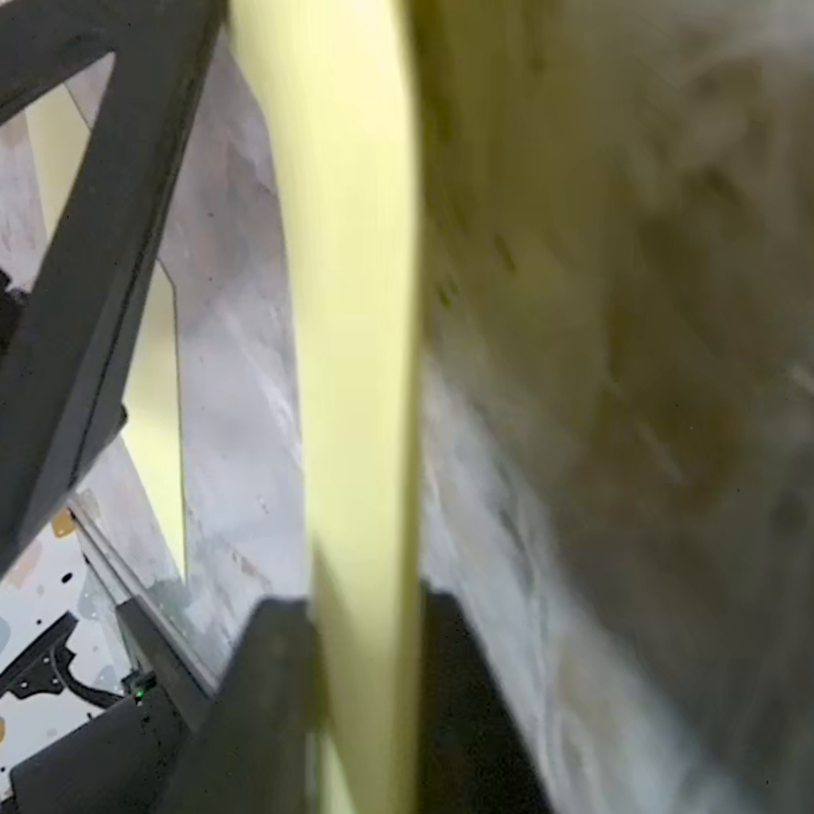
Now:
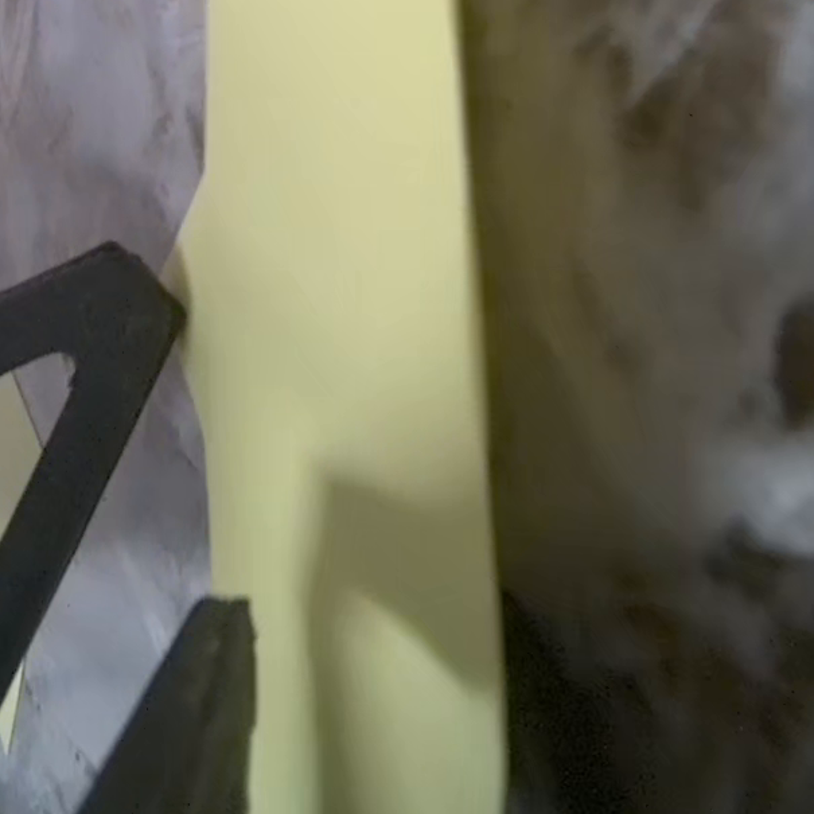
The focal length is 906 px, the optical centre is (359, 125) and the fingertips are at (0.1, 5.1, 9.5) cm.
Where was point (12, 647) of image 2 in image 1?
[94, 325]
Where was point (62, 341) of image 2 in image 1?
[95, 21]
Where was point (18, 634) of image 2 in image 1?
[98, 309]
